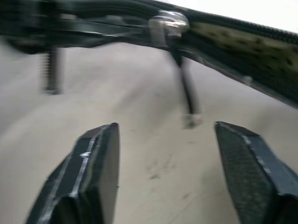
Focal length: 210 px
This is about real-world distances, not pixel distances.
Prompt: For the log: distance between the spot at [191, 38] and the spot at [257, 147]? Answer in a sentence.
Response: The direct distance between the spot at [191, 38] and the spot at [257, 147] works out to 7.8 centimetres.

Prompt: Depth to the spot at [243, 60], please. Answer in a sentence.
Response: The spot at [243, 60] has a depth from the camera of 11.9 centimetres.

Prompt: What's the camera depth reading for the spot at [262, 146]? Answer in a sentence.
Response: Looking through the camera, the spot at [262, 146] is about 7.3 centimetres away.

